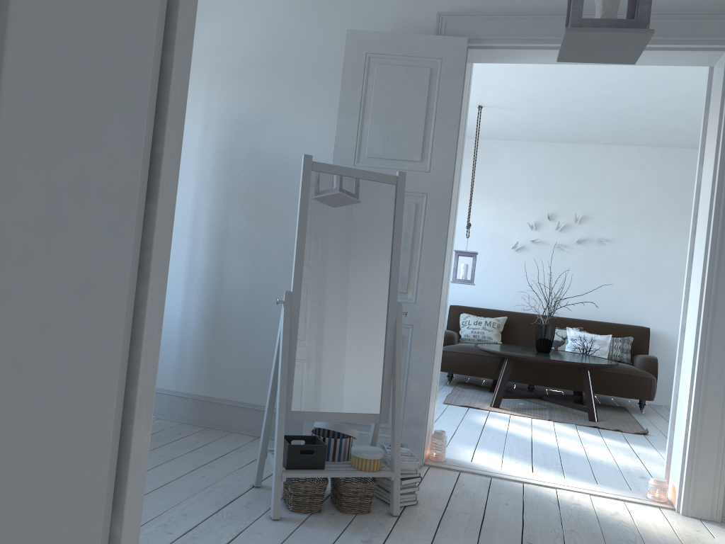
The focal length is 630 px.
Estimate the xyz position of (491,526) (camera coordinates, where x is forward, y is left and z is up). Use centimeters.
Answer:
(266, -55, -103)

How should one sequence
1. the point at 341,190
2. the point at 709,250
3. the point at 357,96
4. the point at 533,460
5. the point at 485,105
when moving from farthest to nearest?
the point at 485,105, the point at 533,460, the point at 357,96, the point at 709,250, the point at 341,190

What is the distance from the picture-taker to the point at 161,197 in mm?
805

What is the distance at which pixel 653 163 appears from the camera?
6.91 metres

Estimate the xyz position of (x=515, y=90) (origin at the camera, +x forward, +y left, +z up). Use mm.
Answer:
(5560, -1357, 1710)

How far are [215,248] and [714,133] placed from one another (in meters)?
2.82

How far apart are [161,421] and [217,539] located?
171 cm

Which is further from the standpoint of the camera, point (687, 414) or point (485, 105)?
point (485, 105)

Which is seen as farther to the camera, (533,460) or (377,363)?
(533,460)

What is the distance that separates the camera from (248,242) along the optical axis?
378 cm

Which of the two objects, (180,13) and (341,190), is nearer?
(180,13)

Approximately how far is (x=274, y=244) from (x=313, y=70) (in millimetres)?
1055

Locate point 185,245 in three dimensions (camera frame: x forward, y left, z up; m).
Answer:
(3.89, 1.10, 0.24)

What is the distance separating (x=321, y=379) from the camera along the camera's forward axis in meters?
2.69

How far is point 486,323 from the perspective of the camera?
6876 mm

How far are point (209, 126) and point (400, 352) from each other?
2009mm

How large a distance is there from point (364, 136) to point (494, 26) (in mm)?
911

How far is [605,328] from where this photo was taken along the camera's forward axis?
675 centimetres

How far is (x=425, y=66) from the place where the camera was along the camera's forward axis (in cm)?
342

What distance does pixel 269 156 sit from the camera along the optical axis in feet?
12.4

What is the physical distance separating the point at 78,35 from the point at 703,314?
10.4 feet

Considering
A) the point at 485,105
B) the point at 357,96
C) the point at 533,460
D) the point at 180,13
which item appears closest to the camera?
the point at 180,13

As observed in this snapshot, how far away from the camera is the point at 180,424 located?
3784 mm
